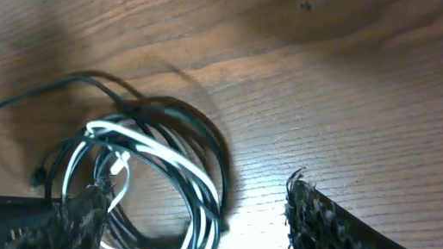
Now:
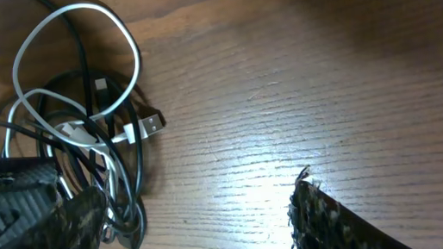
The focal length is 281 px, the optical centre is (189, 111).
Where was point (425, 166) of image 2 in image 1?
[431, 204]
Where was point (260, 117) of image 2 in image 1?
[284, 158]
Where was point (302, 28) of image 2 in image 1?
[320, 83]
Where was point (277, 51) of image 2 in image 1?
[298, 101]
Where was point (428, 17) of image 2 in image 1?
[421, 80]
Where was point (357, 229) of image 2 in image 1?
on the gripper
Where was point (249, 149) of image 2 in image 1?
[273, 188]
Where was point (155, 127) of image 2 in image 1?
hidden
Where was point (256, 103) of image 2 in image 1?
[280, 146]
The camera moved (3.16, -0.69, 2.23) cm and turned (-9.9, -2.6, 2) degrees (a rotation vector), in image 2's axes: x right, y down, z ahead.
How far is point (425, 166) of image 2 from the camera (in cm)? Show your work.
Same point in image 1: (431, 204)
Lens distortion: small
Corrected for the turn = (431, 204) rotated by (9.9, 2.6, -2) degrees = (446, 147)
Disparity in x = 446 - 425 = 21 px
Pixels from centre = 446 - 189 = 257 px
Depth = (focal length × move right - pixels from centre × move ahead) / disparity = (281 × 3.16 - 257 × 2.23) / 21 = (887.96 - 573.11) / 21 = 314.85 / 21 = 15.0 cm
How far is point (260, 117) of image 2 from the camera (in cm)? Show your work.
Same point in image 1: (284, 158)
Lens distortion: small
Corrected for the turn = (284, 158) rotated by (9.9, 2.6, -2) degrees = (298, 106)
Disparity in x = 298 - 260 = 38 px
Pixels from centre = 298 - 189 = 109 px
Depth = (focal length × move right - pixels from centre × move ahead) / disparity = (281 × 3.16 - 109 × 2.23) / 38 = (887.96 - 243.07) / 38 = 644.89 / 38 = 17.0 cm
